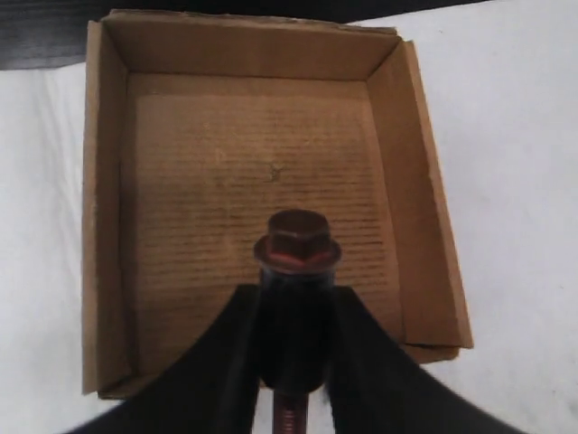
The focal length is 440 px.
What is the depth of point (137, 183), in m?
0.214
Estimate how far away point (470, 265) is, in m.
0.245
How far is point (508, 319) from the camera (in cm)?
24.1
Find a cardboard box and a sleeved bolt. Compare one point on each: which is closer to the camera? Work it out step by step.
Cardboard box: at (107, 181), depth ≈ 19.2 cm
Sleeved bolt: at (297, 242), depth ≈ 9.7 cm
Compare the depths: 9.7 < 19.2
Closer to the camera: sleeved bolt
